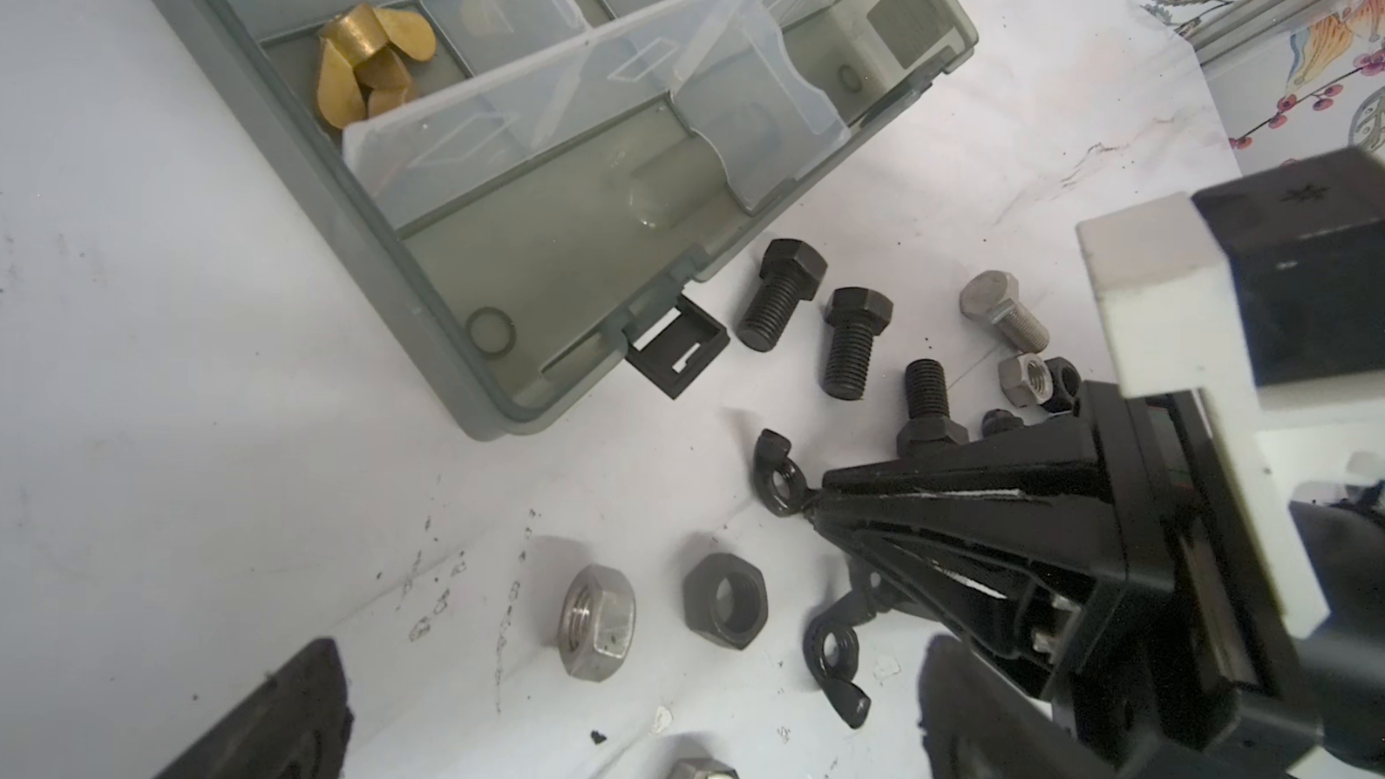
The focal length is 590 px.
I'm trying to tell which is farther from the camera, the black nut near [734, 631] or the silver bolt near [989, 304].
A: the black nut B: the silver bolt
B
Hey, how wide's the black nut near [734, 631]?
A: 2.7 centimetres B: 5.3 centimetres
A
